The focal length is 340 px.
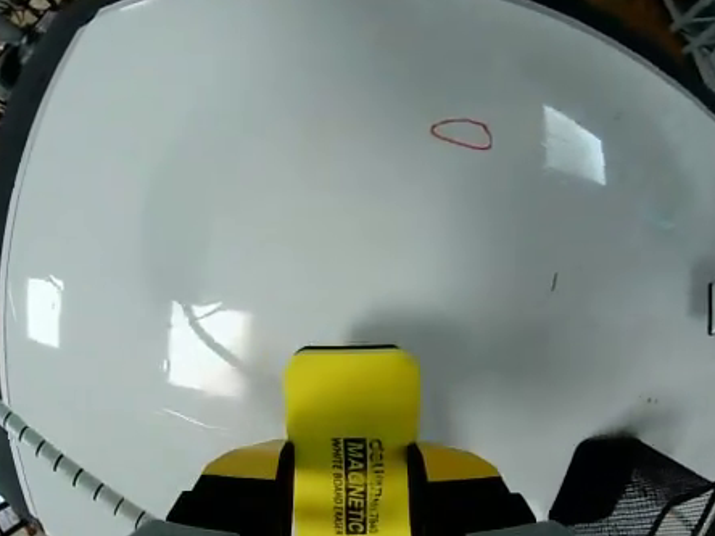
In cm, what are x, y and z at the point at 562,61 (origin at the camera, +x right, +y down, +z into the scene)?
(15.7, -16.3, 19.1)

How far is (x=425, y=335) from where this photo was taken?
17.9cm

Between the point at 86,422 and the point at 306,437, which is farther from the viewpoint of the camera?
the point at 86,422

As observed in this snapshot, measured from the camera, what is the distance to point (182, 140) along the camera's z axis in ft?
0.619

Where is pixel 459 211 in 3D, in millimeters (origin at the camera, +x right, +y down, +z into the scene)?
(57, -32, 184)

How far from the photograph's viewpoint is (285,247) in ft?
0.601

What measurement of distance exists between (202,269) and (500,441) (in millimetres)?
206

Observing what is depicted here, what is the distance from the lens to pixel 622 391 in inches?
6.87

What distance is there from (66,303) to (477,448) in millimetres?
300

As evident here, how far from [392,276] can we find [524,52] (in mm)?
196

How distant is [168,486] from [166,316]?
4.85 inches

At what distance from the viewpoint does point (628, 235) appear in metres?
0.182

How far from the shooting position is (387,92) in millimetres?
189

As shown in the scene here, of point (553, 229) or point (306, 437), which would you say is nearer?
point (306, 437)

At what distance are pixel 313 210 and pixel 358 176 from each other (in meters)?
0.031

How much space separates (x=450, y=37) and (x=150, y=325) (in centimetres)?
27.5

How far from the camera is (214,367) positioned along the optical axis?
0.179m

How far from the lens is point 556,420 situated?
174 mm

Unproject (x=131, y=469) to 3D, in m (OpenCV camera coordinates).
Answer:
(-0.165, 0.141, 0.173)

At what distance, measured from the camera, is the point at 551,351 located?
0.178 m

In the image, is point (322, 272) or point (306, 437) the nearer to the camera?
point (306, 437)
